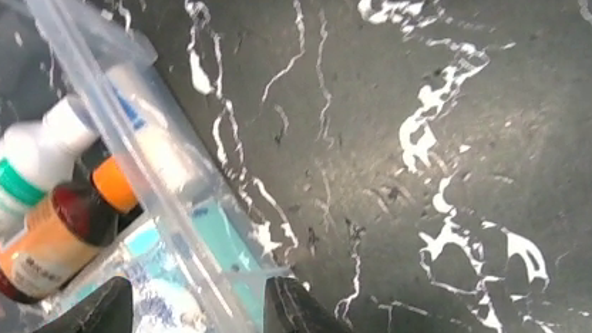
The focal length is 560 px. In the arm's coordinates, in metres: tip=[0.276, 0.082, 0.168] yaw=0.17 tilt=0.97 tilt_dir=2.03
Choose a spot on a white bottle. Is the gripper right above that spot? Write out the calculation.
White bottle: pixel (32, 158)
Spot straight below the gripper: (319, 266)
Gap right in the image ~ -0.140 m
Gap up in the image ~ 0.057 m
Image right, in the arm's axes = (cos(yaw), sin(yaw)) = (cos(0.17), sin(0.17)) = (0.986, 0.169)
Image up, in the arm's axes = (-sin(yaw), cos(yaw)) = (-0.169, 0.986)
Move = gap right * image right + gap up * image up = -0.140 * (0.986, 0.169) + 0.057 * (-0.169, 0.986) = (-0.148, 0.033) m
Target = tip + move = (0.276, 0.082) + (-0.148, 0.033) = (0.128, 0.115) m
Distance to move = sqrt((-0.148)**2 + 0.033**2) = 0.152 m
Lined up (within 0.02 m)? 0.152 >= 0.02, so no
